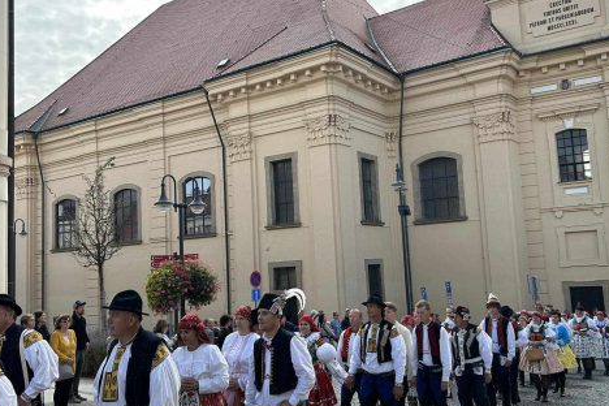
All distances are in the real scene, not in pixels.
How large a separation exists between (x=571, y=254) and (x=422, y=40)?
9.86 metres

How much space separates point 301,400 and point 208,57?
24.0 m

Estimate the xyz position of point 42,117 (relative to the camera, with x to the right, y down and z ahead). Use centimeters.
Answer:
(-1290, -420, 3325)

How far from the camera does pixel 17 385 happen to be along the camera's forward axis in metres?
6.25

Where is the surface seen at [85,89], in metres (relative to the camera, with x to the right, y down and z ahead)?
(-10.85, -5.64, 33.38)

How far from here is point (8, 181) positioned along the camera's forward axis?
12.5 m

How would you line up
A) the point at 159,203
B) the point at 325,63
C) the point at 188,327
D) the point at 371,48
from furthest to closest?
the point at 371,48 → the point at 325,63 → the point at 159,203 → the point at 188,327

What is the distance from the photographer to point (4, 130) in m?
12.3

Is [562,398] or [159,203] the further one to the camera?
[159,203]

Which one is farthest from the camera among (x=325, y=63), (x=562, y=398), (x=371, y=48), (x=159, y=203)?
(x=371, y=48)

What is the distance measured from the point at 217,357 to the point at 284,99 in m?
17.6

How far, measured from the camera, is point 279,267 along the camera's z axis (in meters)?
23.4

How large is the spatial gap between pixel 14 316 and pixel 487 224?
18890 millimetres

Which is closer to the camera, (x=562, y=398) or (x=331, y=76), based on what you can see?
(x=562, y=398)

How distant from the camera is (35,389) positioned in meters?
6.34

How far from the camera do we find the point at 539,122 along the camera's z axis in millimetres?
23415

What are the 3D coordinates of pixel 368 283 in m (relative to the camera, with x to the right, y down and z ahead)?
(2.20, 2.73, 22.98)

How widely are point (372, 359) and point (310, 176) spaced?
14629mm

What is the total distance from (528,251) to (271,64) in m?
11.0

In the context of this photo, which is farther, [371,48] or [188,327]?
[371,48]

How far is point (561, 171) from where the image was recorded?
23.1 m

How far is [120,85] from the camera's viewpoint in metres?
31.3

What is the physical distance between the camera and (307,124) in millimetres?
22886
